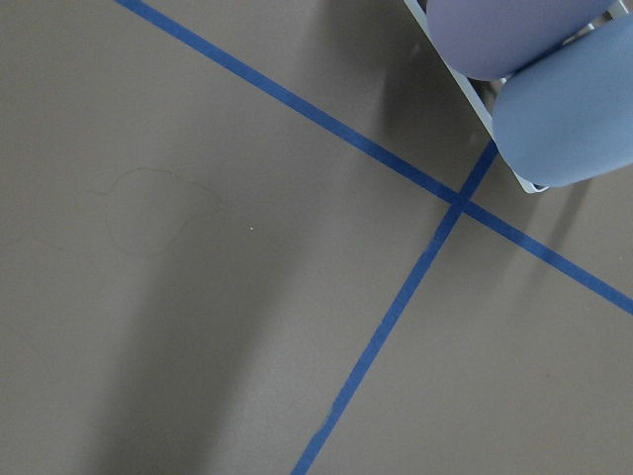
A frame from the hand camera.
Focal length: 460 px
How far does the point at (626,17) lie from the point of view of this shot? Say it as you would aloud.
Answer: two hundred fifteen millimetres
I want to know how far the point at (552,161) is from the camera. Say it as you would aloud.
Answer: two hundred fifty-three millimetres
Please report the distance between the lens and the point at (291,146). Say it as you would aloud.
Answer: three hundred thirty-nine millimetres
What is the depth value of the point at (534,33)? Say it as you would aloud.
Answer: two hundred thirty-three millimetres
